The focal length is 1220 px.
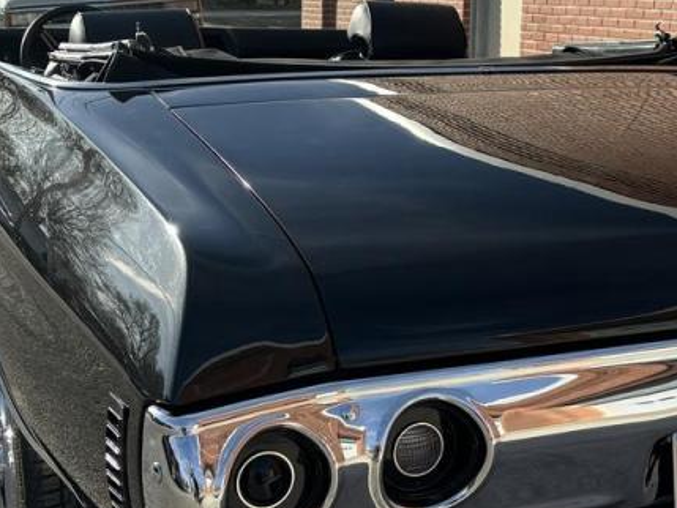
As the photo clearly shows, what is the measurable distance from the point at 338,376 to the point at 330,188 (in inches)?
16.2

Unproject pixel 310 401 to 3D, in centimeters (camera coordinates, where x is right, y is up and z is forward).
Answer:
(-4, -20, 162)

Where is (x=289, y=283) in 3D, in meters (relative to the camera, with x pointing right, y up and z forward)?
(-0.07, -0.04, 1.69)

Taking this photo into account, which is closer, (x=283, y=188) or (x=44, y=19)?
(x=283, y=188)

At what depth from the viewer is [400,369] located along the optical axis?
1.67 m

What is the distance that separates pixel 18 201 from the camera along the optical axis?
2.34 meters

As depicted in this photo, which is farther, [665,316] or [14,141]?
[14,141]

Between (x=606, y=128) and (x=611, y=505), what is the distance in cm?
83

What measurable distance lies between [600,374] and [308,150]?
0.67 meters

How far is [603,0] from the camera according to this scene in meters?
9.28

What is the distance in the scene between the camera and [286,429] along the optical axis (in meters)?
1.62

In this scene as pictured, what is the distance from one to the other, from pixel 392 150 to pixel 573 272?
0.48 metres

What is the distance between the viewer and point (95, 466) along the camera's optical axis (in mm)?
1838

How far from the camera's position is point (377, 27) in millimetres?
3390

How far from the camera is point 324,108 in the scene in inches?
93.8

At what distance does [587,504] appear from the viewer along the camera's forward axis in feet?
6.00

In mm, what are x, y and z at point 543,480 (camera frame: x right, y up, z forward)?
(302, -333, 1770)

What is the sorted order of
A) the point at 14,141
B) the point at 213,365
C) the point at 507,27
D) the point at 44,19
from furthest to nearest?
the point at 507,27
the point at 44,19
the point at 14,141
the point at 213,365

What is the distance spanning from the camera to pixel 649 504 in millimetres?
1875

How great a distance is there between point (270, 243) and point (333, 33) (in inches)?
95.9

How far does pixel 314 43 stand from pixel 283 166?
205 centimetres

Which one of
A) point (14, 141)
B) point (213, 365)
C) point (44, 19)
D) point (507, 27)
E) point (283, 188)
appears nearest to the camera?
point (213, 365)

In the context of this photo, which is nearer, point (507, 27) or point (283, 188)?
point (283, 188)
